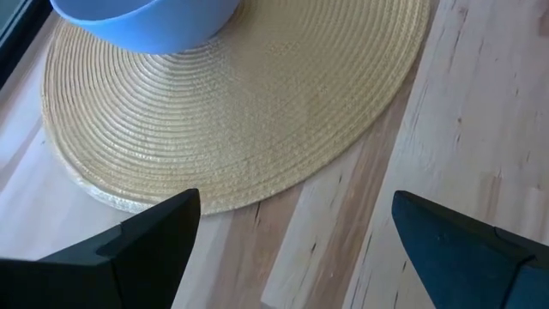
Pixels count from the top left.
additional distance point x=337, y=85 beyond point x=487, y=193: 0.044 m
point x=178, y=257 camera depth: 0.088 m
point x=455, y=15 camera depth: 0.191 m
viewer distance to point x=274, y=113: 0.202 m
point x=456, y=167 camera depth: 0.160 m
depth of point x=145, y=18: 0.167 m
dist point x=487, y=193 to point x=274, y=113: 0.139 m
